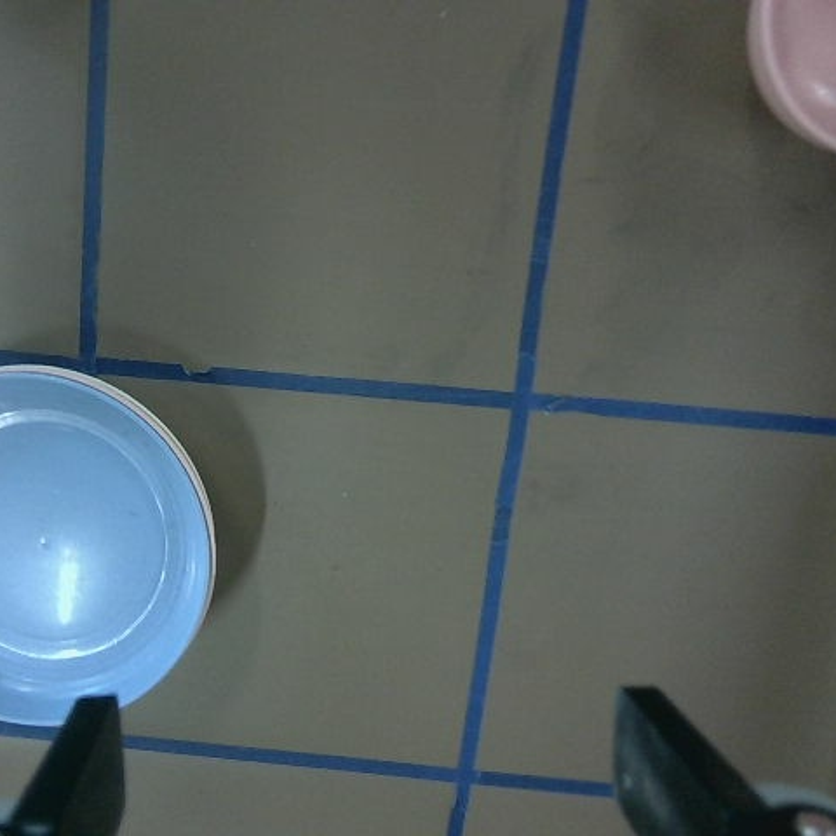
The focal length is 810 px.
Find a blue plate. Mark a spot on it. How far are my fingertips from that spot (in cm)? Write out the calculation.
Where the fingertips would meet: pixel (362, 709), depth ≈ 16.0 cm
Blue plate: pixel (33, 532), depth ≈ 48.4 cm
Ahead = object depth - fingertip depth = 48.4 - 16.0 = 32.4 cm
Right of the fingertips ≈ -17.3 cm
Down from the fingertips ≈ 1.0 cm
Total distance = √(ahead² + right² + down²) = √(32.4² + (-17.3)² + 1.0²) = 36.7 cm
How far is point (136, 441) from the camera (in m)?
0.46
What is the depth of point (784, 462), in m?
0.45
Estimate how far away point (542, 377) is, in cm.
45.2
